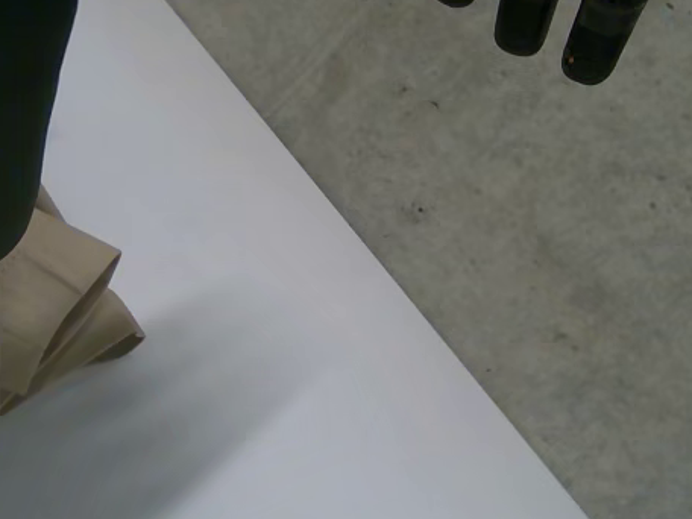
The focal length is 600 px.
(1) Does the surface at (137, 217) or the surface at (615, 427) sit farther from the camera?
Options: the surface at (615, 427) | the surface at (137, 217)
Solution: the surface at (615, 427)
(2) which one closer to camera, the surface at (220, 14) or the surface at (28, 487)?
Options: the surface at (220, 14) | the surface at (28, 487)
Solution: the surface at (28, 487)
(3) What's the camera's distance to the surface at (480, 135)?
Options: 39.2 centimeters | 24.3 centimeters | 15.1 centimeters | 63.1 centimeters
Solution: 63.1 centimeters
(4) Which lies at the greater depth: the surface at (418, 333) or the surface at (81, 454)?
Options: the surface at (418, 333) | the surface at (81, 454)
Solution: the surface at (418, 333)
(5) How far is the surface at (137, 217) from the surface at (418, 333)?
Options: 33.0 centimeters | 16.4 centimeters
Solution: 33.0 centimeters
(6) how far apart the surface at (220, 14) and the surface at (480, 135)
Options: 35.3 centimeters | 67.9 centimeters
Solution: 35.3 centimeters
